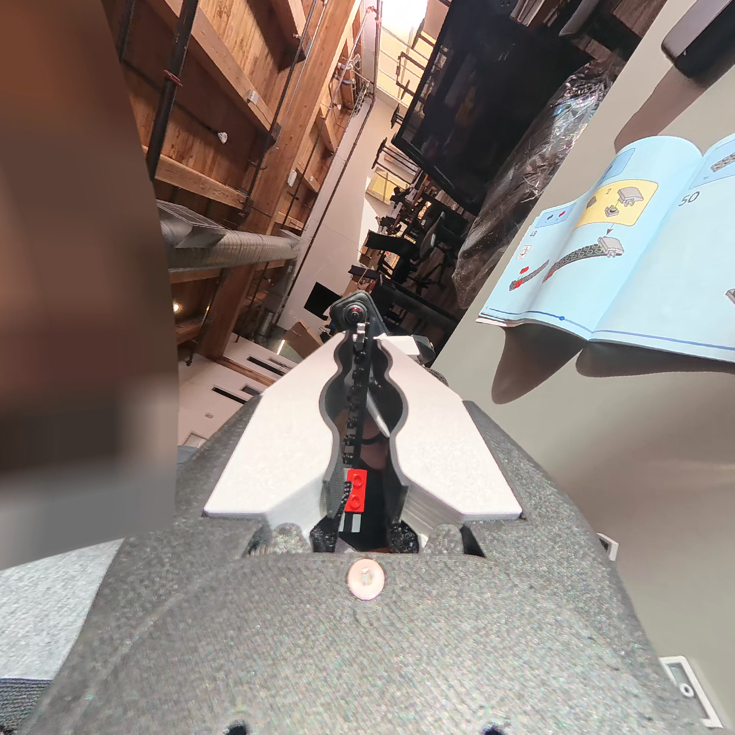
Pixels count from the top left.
extra camera distance the point at 183,93 compared to the point at 587,5:
101.8 inches
nearest pick (the point at 152,73, the point at 567,460):
the point at 567,460
estimated 3D distance, the point at 598,51 to the point at 467,415:
154.4 inches
